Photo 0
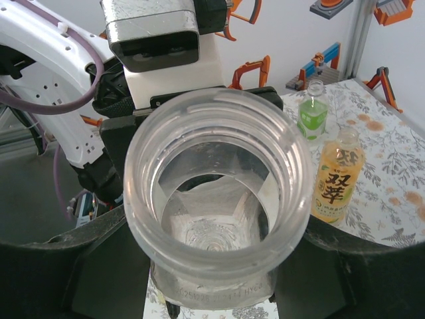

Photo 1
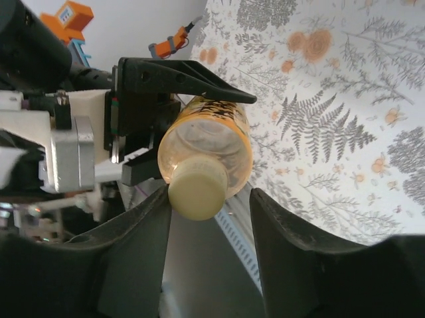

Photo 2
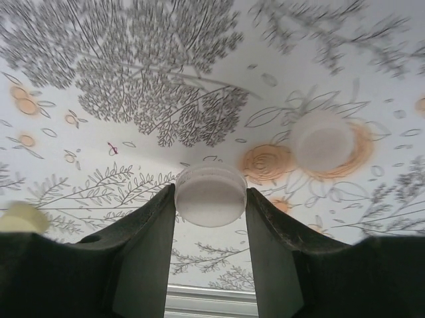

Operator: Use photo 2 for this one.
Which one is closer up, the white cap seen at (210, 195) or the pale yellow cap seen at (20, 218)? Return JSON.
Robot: {"result": "white cap"}
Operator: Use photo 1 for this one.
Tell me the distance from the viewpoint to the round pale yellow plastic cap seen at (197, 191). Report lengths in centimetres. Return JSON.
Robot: {"result_cm": 12.9}
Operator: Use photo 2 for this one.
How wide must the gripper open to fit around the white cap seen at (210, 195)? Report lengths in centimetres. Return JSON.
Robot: {"result_cm": 3.7}
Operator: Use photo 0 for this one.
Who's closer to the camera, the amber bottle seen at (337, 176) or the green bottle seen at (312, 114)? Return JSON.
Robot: {"result": "amber bottle"}
